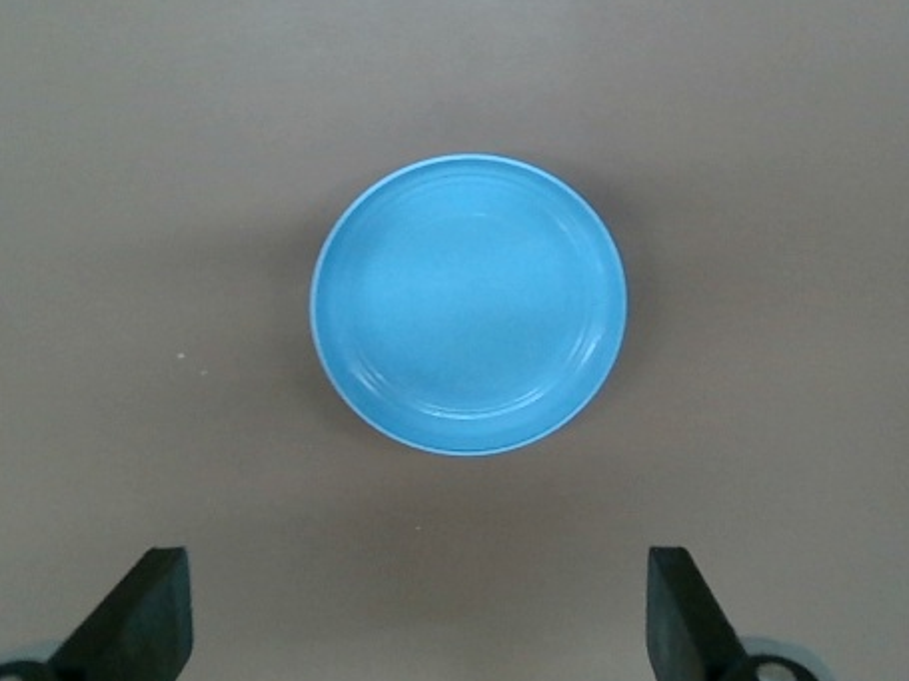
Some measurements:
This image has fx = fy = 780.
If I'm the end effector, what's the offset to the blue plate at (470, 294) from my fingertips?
10 millimetres right, 18 millimetres up, 341 millimetres forward
